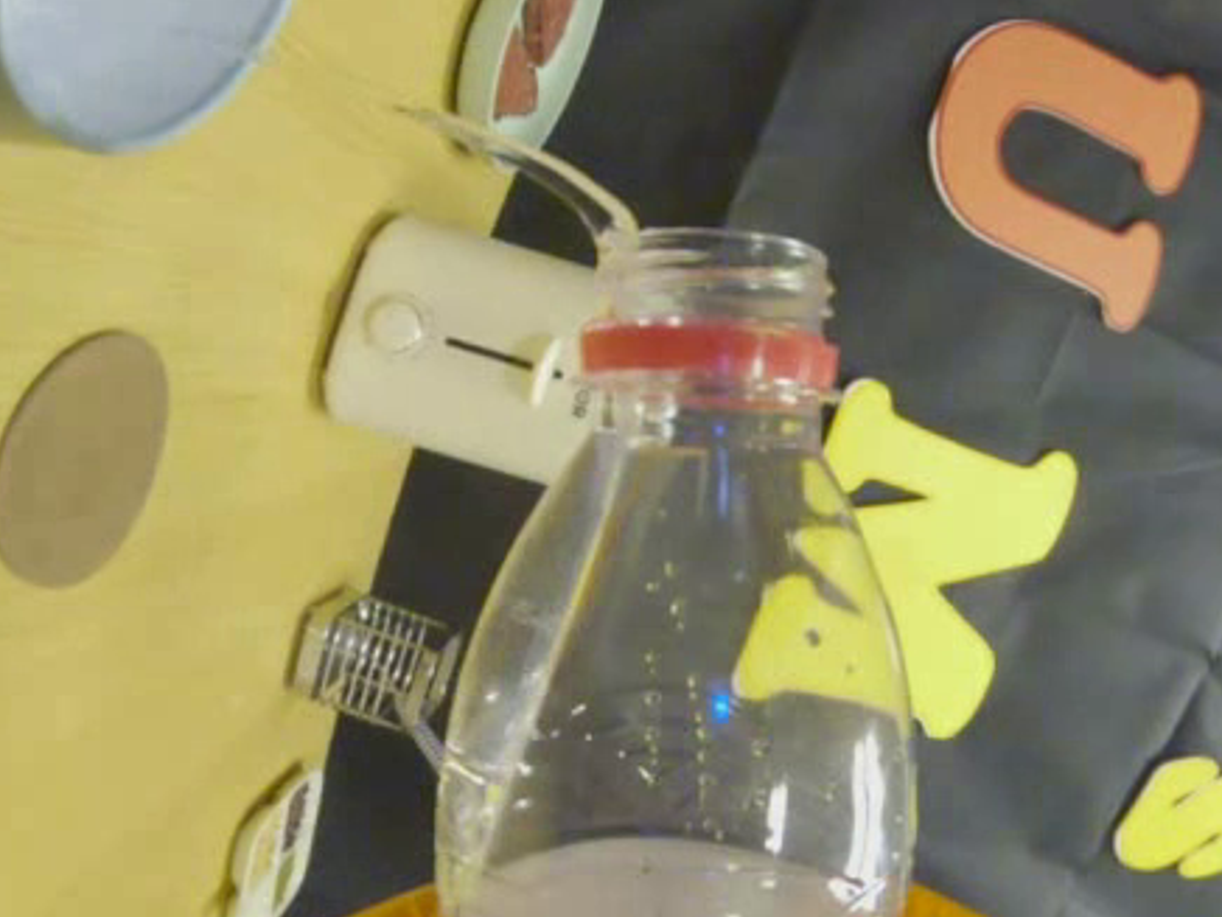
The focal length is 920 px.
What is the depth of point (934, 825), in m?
0.993
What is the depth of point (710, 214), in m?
0.787
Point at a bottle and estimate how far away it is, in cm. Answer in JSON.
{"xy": [682, 713], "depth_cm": 9.6}
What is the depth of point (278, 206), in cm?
37.2
